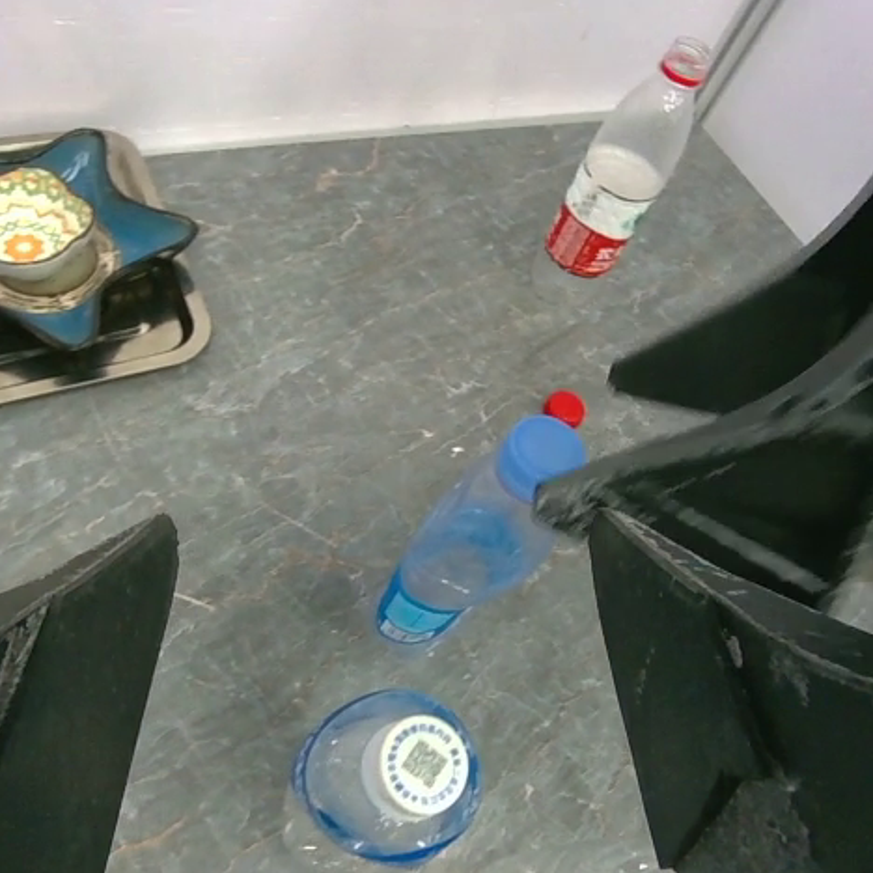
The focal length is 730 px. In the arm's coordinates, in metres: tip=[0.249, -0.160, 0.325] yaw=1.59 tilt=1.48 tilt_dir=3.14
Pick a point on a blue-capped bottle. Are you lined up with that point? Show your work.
Blue-capped bottle: pixel (482, 543)
Where the gripper would land if lowered straight down: (265, 786)
Error right in the picture ≈ 0.074 m
Error up in the picture ≈ 0.075 m
Picture right, in the arm's axes = (cos(yaw), sin(yaw)) = (cos(1.59), sin(1.59)) = (-0.019, 1.000)
Picture up, in the arm's axes = (-sin(yaw), cos(yaw)) = (-1.000, -0.019)
Move = error right · picture right + error up · picture up = 0.074 · (-0.019, 1.000) + 0.075 · (-1.000, -0.019) = (-0.076, 0.073) m
Goal = tip + move = (0.249, -0.160) + (-0.076, 0.073) = (0.173, -0.087) m
Distance to move = √((-0.076)² + 0.073²) = 0.105 m
Lined up (within 0.02 m)? 0.105 ≥ 0.02, so no
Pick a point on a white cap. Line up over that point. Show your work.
White cap: pixel (424, 765)
Where the gripper would land if lowered straight down: (265, 786)
Error right in the picture ≈ 0.036 m
Error up in the picture ≈ -0.025 m, ignoring height (the point only appears above the landing spot because of the viewpoint)
Picture right, in the arm's axes = (cos(yaw), sin(yaw)) = (cos(1.59), sin(1.59)) = (-0.019, 1.000)
Picture up, in the arm's axes = (-sin(yaw), cos(yaw)) = (-1.000, -0.019)
Move = error right · picture right + error up · picture up = 0.036 · (-0.019, 1.000) + (-0.025) · (-1.000, -0.019) = (0.024, 0.036) m
Goal = tip + move = (0.249, -0.160) + (0.024, 0.036) = (0.273, -0.124) m
Distance to move = √(0.024² + 0.036²) = 0.043 m
Lined up before the move (within 0.02 m)? 0.043 ≥ 0.02, so no
